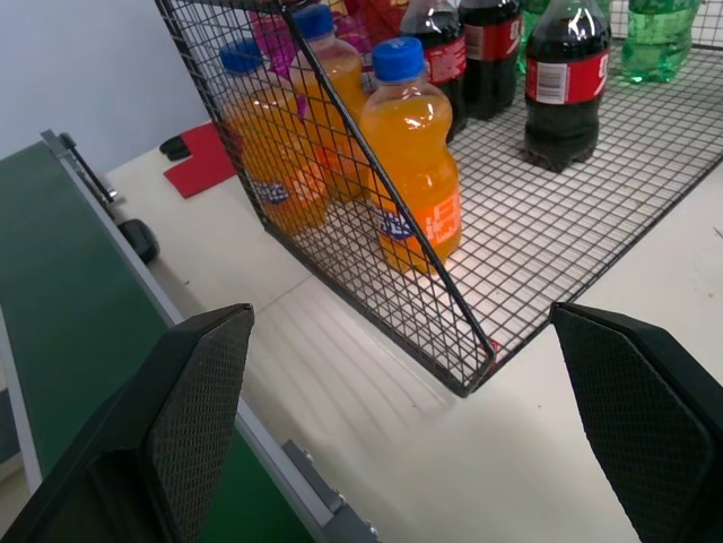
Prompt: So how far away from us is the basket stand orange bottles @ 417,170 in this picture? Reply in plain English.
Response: Estimated at 272 mm.

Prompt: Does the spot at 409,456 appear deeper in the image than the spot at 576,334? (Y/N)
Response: Y.

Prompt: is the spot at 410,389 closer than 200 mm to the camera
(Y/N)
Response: N.

